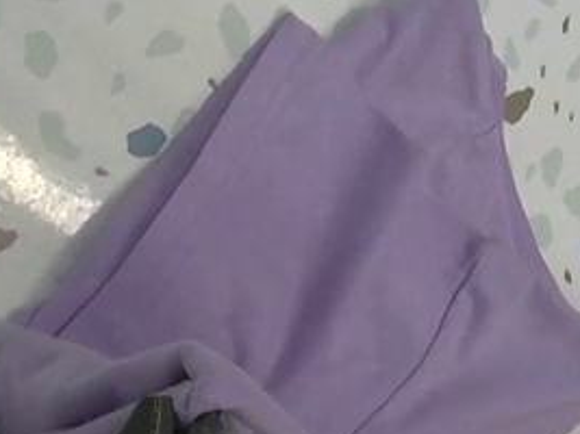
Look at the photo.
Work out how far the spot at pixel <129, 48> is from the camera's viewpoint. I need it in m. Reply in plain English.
Somewhere near 0.305 m.

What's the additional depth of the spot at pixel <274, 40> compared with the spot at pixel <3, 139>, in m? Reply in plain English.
Depth difference is 0.051 m.

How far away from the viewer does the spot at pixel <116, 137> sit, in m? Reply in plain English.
The camera is 0.305 m from the spot at pixel <116, 137>.

